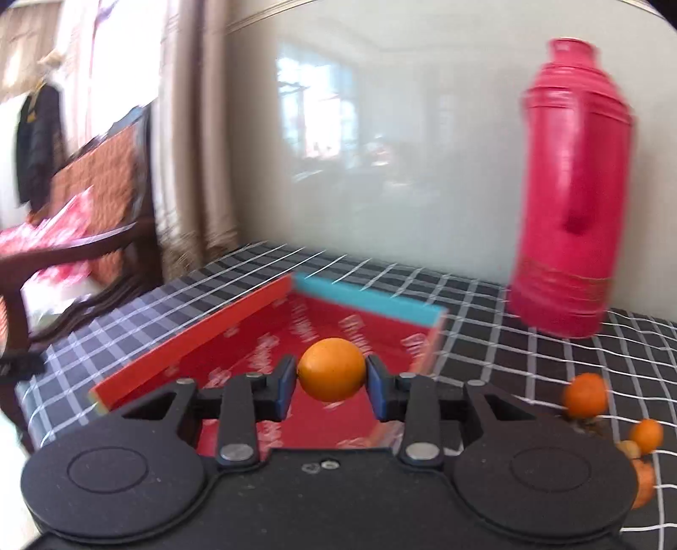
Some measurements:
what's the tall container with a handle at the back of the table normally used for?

keeping water hot

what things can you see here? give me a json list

["round orange fruit", "red box", "red thermos", "checked tablecloth", "wooden armchair", "curtain", "dark jacket"]

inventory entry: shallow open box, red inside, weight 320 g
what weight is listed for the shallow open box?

the listed weight is 320 g.

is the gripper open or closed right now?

closed around something round and orange

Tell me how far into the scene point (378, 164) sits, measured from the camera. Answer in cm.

Approx. 49.8 centimetres.

